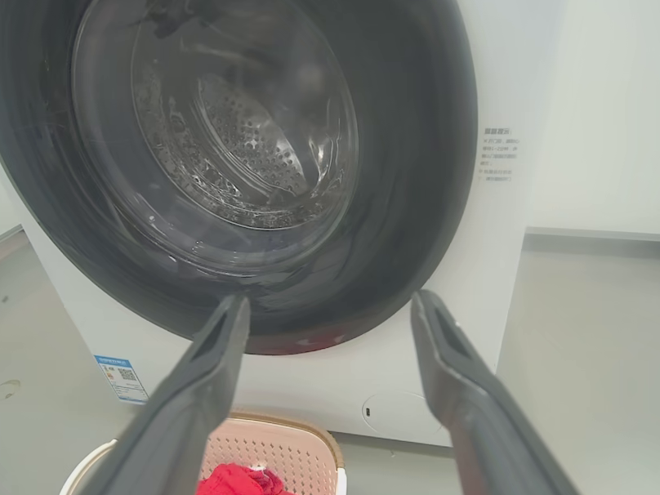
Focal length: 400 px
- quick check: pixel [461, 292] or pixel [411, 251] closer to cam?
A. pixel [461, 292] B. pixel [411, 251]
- B
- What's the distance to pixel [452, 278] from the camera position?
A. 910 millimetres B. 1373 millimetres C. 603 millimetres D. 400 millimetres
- D
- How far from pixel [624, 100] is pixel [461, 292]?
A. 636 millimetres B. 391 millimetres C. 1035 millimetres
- A
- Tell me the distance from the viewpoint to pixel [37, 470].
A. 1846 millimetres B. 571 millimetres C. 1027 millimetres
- B
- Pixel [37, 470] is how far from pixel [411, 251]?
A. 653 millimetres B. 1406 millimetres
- A
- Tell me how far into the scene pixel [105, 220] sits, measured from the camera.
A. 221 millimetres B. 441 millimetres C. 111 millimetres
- B
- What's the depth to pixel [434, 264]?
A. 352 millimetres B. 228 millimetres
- A
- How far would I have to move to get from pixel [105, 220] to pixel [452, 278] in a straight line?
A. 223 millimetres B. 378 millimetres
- B
